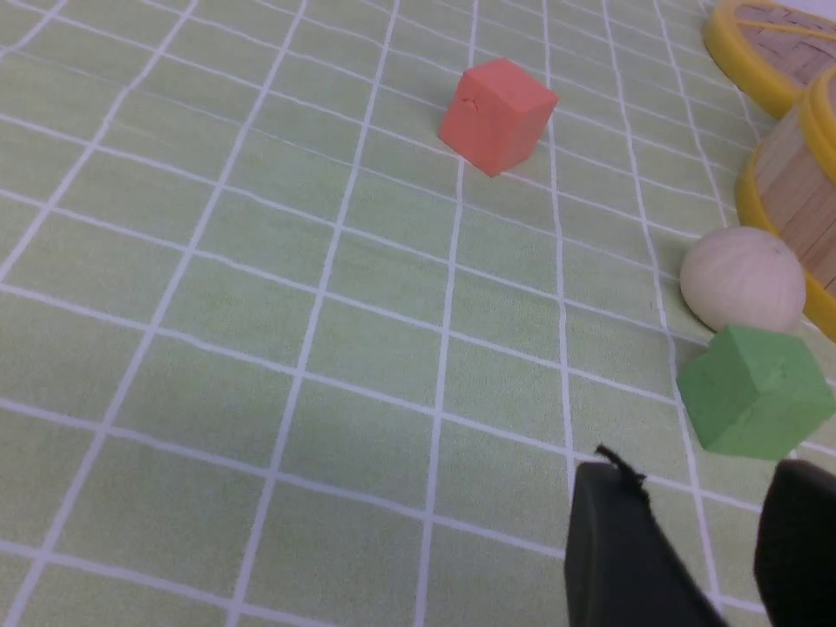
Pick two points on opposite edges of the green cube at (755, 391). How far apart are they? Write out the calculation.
Actual size: about 5.1 cm
Endpoints: (695, 432), (812, 353)
Size in the image = sqrt((812 - 695)^2 + (432 - 353)^2) = 141 px
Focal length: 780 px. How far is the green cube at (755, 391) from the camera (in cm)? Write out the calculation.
Distance from the camera = focal length * actual size / size in the image = 780 * 5.1 / 141 = 28.2 cm
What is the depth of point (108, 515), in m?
0.20
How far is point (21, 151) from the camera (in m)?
0.28
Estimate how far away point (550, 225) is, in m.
0.36
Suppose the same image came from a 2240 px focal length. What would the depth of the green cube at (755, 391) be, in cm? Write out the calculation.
Distance from the camera = focal length * actual size / size in the image = 2240 * 5.1 / 141 = 81.0 cm
